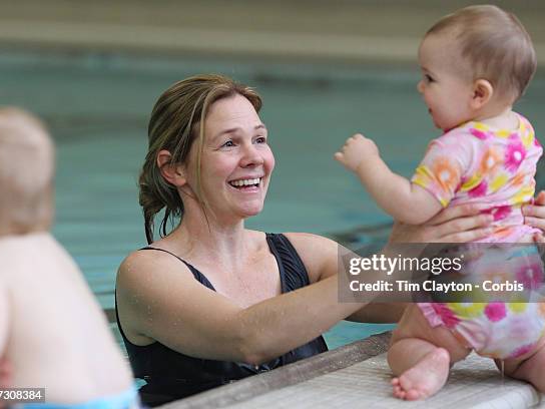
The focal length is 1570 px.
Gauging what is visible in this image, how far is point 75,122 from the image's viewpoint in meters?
15.2

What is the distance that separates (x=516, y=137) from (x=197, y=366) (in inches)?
50.5

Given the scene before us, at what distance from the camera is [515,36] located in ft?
12.1

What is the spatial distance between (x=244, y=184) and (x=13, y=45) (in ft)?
51.6

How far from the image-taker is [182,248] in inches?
188

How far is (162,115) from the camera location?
4.88 meters

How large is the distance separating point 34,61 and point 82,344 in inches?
691

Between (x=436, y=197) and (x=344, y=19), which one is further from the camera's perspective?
(x=344, y=19)

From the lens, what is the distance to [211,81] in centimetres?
487

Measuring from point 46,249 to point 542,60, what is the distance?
17.7m

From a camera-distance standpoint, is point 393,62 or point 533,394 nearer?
point 533,394

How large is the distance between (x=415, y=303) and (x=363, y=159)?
490mm

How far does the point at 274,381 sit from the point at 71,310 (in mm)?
1386

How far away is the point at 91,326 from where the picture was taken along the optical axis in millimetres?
2860

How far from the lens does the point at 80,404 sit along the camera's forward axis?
2.76 m

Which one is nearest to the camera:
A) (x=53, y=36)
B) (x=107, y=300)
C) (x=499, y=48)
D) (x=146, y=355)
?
(x=499, y=48)

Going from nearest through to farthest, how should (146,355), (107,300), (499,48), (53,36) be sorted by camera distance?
1. (499,48)
2. (146,355)
3. (107,300)
4. (53,36)

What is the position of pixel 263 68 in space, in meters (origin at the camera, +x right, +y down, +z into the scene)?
(-0.11, -1.71, 19.79)

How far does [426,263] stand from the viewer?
12.9ft

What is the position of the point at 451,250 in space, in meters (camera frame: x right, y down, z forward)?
(0.44, 0.11, 3.86)

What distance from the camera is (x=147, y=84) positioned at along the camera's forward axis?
1872 cm

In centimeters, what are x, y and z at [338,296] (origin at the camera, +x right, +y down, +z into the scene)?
(17, 24, 409)

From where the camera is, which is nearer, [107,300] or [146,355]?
[146,355]
